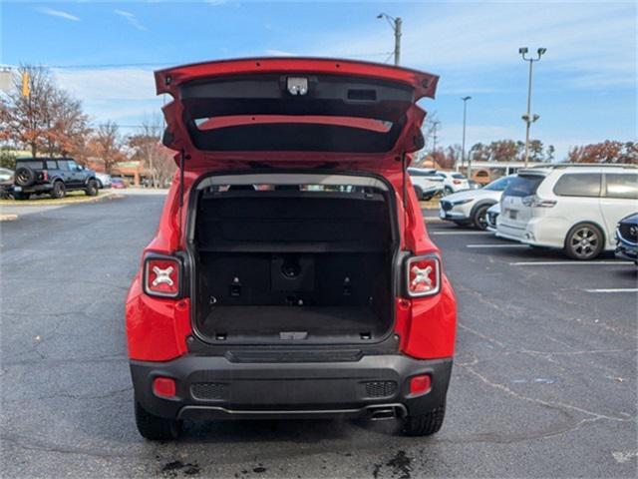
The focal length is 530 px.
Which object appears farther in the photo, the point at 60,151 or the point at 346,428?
the point at 60,151

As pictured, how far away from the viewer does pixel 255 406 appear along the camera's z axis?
8.71ft

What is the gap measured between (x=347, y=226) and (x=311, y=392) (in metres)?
1.38

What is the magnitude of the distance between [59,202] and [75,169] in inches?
140

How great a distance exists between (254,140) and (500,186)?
1286 centimetres

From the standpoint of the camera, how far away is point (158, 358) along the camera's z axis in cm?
271

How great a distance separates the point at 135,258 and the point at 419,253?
7.70 m

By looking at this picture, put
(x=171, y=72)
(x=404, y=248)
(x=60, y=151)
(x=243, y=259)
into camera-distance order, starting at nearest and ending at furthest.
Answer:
(x=171, y=72) → (x=404, y=248) → (x=243, y=259) → (x=60, y=151)

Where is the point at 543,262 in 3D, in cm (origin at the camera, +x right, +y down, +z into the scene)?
(400, 42, 941)

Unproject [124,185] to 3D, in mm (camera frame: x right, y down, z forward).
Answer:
(-20759, -5787, 56375)

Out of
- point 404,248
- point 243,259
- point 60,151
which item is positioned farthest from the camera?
point 60,151

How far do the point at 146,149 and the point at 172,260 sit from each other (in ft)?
213

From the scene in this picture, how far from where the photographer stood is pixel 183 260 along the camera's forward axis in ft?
9.03

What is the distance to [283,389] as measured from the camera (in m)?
2.64

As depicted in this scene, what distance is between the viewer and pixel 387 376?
2.68m

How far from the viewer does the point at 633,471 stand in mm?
2898

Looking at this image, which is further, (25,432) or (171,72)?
(25,432)

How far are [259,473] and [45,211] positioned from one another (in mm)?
18105

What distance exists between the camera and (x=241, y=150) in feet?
10.6

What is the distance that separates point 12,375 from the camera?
13.5 feet

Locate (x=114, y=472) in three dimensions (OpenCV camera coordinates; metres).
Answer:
(-1.09, 1.24, 2.82)

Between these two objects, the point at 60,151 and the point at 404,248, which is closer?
the point at 404,248

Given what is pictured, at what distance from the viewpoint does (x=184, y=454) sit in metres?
3.00
